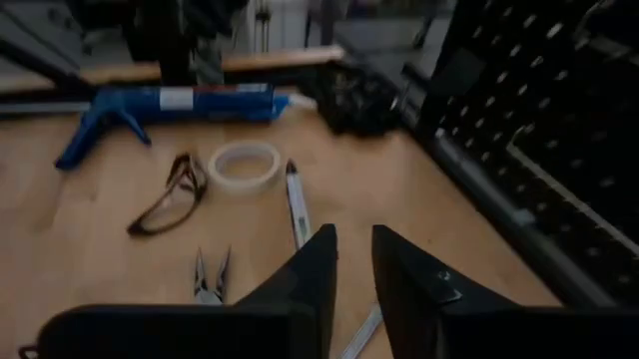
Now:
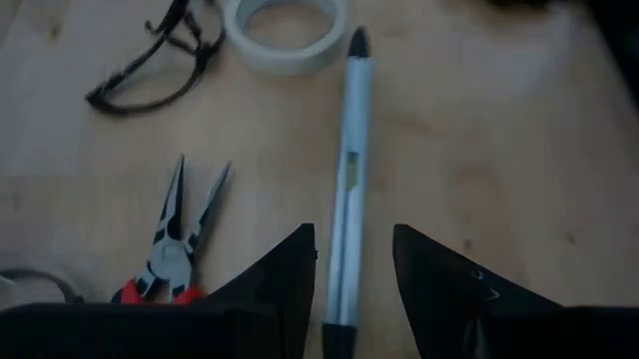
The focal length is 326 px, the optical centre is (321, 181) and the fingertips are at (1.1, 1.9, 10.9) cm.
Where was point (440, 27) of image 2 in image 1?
[333, 156]
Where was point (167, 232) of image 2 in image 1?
[201, 287]
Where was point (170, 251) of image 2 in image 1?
[206, 297]
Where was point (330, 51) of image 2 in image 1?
[275, 176]
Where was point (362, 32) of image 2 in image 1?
[291, 161]
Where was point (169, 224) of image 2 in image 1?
[202, 283]
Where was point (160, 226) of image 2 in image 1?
[196, 285]
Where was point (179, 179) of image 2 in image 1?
[201, 259]
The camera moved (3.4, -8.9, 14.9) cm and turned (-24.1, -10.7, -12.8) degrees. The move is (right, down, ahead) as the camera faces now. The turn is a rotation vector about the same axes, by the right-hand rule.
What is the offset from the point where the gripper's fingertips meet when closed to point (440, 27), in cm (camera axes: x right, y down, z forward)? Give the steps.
Match in image 1: (333, 156)
Lens distortion: small, but the shift is too small to rely on once the turn is undone
Depth ≈ 29.0 cm
Right of the camera ≈ 10.7 cm
Down from the camera ≈ -13.9 cm
Offset = (right, down, depth) - fingertips = (10.7, -13.9, 29.0) - (1.1, 1.9, 10.9) = (9.6, -15.8, 18.1) cm
Between the fingers? no
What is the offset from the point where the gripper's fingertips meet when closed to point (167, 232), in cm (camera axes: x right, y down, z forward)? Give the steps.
Match in image 1: (201, 287)
Lens distortion: small
With the camera's turn undone = (201, 287) rotated by (24.1, 10.7, 12.8) degrees = (265, 125)
Shift in y = 125 - 232 = -107 px
Pixels from centre = 125 - 181 = -56 px
Depth = (focal length × move down - pixels from centre × move ahead) / shift = (326 × (-8.9) - (-56) × 14.9) / (-107) = (-2901.4 - (-834.4)) / (-107) = -2067 / (-107) = 19.3 cm
Right of the camera = (x - centre x) × depth / focal length = (167 - 321) × 19.3 / 326 = -9.1 cm
Down from the camera = (y - centre y) × depth / focal length = (232 - 181) × 19.3 / 326 = 3.0 cm
Offset = (right, down, depth) - fingertips = (-9.1, 3.0, 19.3) - (1.1, 1.9, 10.9) = (-10.2, 1.1, 8.4) cm
Between the fingers? no
